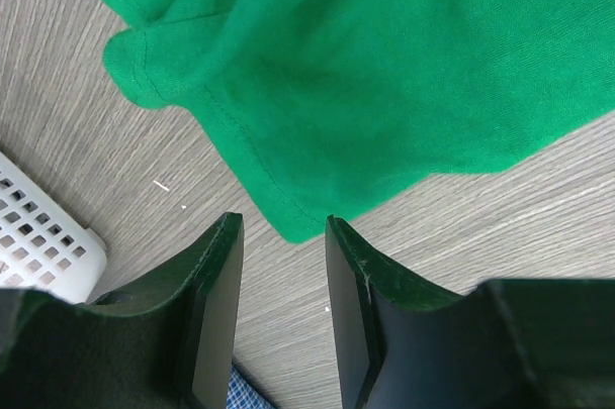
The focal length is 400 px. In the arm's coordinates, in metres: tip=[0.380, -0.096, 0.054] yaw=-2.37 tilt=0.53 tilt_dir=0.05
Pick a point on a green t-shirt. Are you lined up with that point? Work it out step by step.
Green t-shirt: at (350, 64)
Spot straight below the gripper: (304, 193)
Gap right in the picture: about 0.013 m
Gap up in the picture: about 0.054 m
Picture right, in the arm's axes = (cos(yaw), sin(yaw)) = (cos(-2.37), sin(-2.37)) = (-0.717, -0.697)
Picture up, in the arm's axes = (-sin(yaw), cos(yaw)) = (0.697, -0.717)
Move = gap right * picture right + gap up * picture up = 0.013 * (-0.717, -0.697) + 0.054 * (0.697, -0.717) = (0.028, -0.048) m
Target = tip + move = (0.380, -0.096) + (0.028, -0.048) = (0.408, -0.144) m
Length of the move = sqrt(0.028^2 + (-0.048)^2) = 0.056 m
Lined up (within 0.02 m)? 0.056 >= 0.02, so no
